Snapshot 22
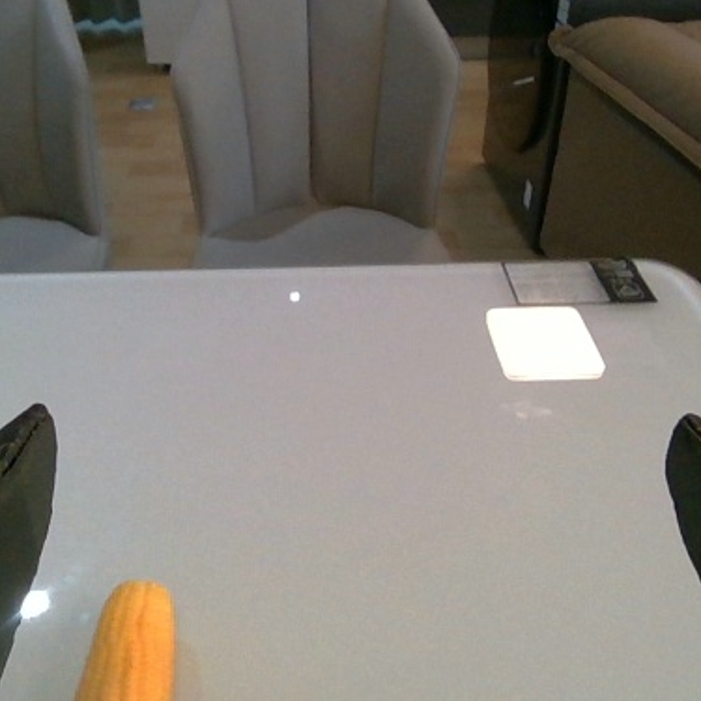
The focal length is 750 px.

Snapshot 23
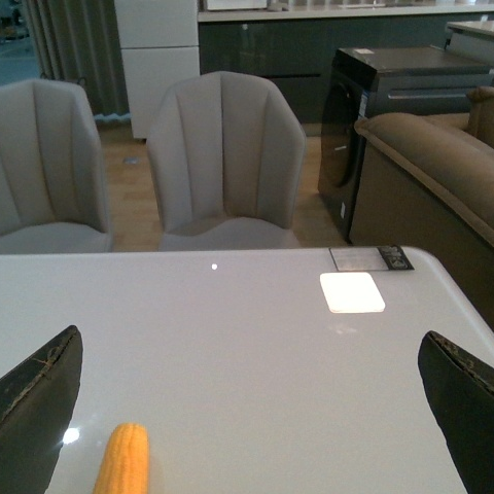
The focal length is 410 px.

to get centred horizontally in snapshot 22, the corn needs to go right.
